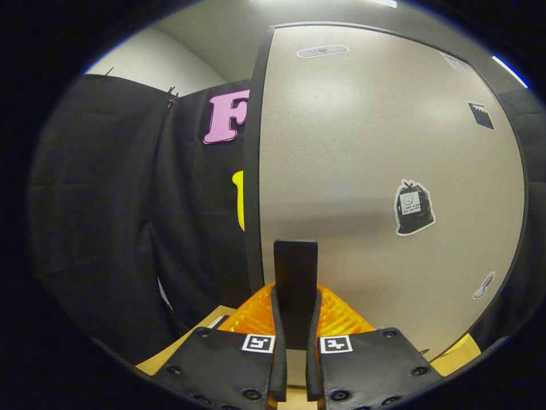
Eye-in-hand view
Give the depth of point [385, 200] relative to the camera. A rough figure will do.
14 cm
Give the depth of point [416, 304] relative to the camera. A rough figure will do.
12 cm
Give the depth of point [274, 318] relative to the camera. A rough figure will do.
9 cm
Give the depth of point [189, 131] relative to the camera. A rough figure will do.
89 cm
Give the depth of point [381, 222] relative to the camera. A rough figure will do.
14 cm
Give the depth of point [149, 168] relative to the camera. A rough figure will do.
87 cm
